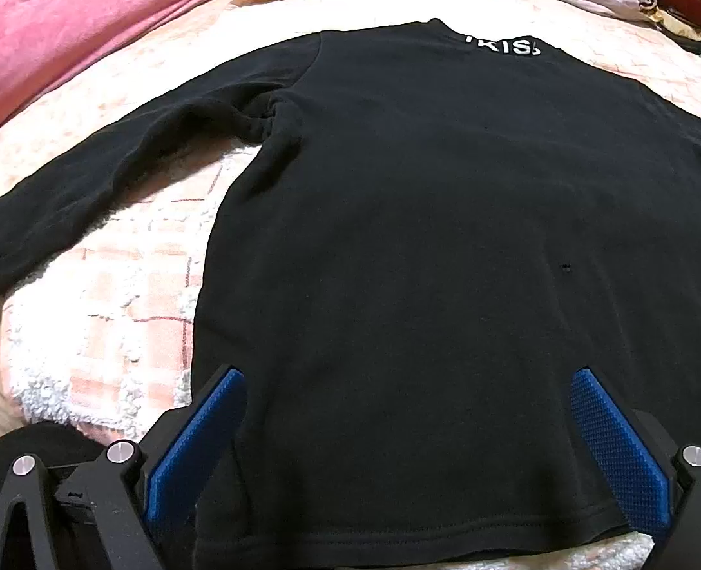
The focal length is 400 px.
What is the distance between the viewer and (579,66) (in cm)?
33.8

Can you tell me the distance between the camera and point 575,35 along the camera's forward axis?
450 mm

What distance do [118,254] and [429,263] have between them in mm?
173

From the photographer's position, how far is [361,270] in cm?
18.6

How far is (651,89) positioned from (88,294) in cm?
61.0

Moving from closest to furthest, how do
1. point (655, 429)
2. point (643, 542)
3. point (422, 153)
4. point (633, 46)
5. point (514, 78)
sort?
point (655, 429) → point (643, 542) → point (422, 153) → point (514, 78) → point (633, 46)

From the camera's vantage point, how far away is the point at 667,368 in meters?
0.151

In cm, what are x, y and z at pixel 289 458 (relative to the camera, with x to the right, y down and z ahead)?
(-2.5, 6.6, 14.2)

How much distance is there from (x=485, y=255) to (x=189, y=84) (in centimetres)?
28.6

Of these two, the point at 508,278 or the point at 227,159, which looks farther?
the point at 227,159

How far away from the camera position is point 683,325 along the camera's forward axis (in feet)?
0.535

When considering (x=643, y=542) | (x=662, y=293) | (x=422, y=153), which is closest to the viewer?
(x=643, y=542)

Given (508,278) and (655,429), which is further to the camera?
(508,278)

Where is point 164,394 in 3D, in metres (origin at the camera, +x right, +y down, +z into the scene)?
(-0.086, 0.050, 0.163)

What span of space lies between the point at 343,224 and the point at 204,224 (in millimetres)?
80

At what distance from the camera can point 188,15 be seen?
532 mm

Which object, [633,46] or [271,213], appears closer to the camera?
[271,213]

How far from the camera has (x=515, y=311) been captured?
0.563 feet

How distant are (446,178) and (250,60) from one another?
0.707 feet

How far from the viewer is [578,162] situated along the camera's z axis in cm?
23.8

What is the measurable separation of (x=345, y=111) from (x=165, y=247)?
153 mm

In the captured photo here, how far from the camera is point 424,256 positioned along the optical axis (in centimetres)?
19.0

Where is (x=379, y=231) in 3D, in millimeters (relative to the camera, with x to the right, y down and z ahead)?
(15, -27, 198)
